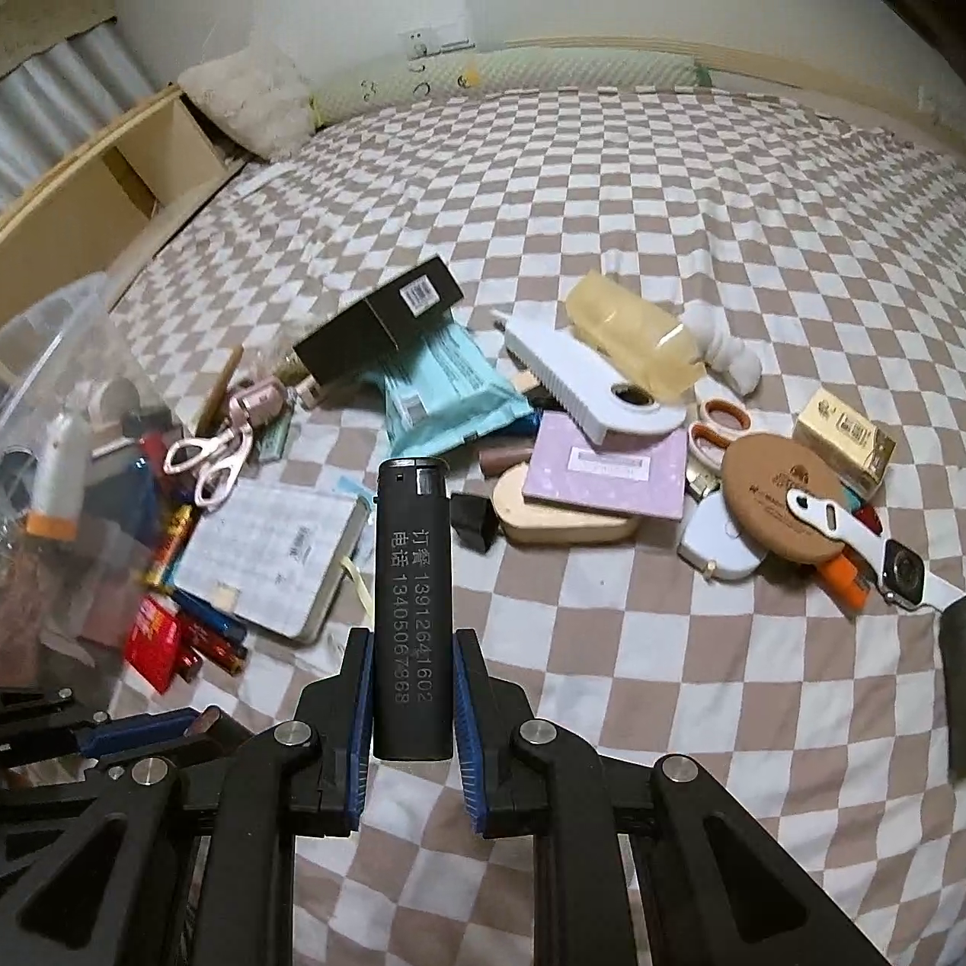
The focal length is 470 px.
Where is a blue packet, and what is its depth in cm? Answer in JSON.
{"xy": [444, 397], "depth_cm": 30.1}
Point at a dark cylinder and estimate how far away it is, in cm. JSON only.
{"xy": [414, 703], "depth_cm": 10.6}
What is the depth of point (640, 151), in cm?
44.0
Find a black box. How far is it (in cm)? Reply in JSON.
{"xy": [414, 304], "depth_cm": 30.9}
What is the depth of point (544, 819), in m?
0.063
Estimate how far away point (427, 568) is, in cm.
11.7
